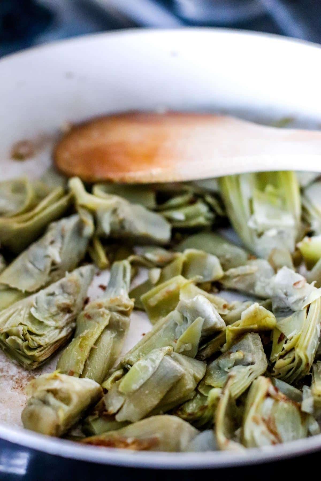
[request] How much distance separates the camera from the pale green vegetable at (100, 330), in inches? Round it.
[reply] 11in
